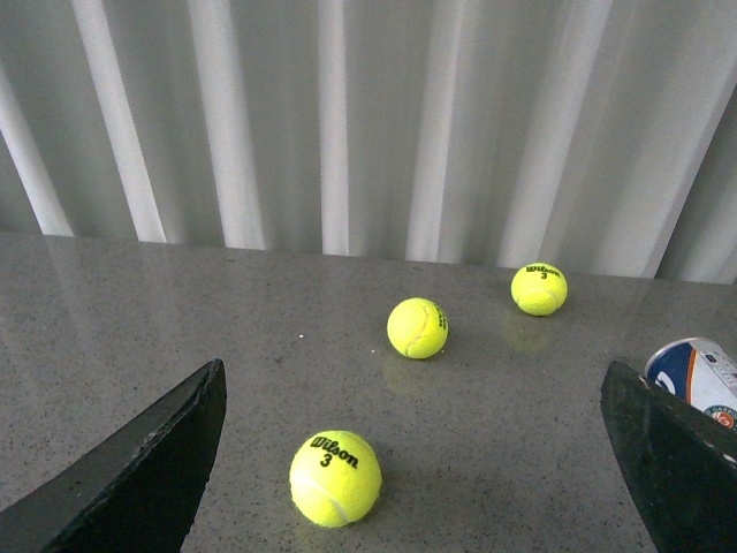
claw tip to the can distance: 36.3 cm
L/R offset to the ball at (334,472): Left by 3.2 cm
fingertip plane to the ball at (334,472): 13.4 cm
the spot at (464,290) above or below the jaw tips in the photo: Above
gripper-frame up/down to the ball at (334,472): Down by 20.6 cm
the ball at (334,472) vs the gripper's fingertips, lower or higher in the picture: Lower
